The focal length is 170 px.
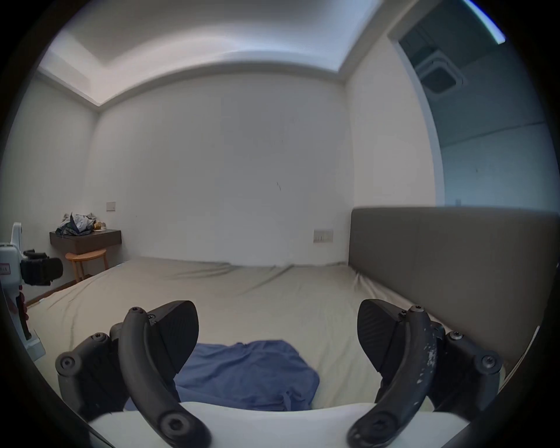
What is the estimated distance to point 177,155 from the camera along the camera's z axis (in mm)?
1193

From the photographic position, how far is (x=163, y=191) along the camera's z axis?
1204mm

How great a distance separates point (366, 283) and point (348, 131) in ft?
4.403

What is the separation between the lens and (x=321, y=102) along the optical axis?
1.288m

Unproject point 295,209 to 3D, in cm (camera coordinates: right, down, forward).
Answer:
(12.3, -12.5, 134.3)

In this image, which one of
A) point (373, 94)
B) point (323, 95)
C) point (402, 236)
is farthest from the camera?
point (323, 95)

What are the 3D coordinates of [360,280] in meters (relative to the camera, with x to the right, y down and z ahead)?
(0.551, 0.385, 1.018)

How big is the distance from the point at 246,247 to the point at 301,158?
2.865 feet

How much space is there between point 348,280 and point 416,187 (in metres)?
0.739

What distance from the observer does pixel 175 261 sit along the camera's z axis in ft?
3.969

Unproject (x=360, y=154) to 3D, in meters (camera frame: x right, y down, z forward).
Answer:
(0.691, -0.600, 1.236)

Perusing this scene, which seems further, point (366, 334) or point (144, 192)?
point (144, 192)

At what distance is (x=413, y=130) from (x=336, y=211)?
0.900 meters

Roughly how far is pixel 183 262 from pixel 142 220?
0.593m

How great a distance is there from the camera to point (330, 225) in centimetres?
138.6

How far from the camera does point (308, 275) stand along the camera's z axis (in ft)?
3.769

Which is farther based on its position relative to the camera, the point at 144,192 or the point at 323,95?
the point at 323,95

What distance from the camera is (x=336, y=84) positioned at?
4.211 ft

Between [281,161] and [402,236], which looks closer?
[402,236]

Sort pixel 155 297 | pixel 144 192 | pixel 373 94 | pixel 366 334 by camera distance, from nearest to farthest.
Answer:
pixel 366 334, pixel 155 297, pixel 373 94, pixel 144 192

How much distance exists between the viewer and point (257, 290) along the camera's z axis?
892 millimetres

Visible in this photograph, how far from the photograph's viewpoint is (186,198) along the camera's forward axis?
4.051ft

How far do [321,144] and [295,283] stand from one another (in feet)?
3.817
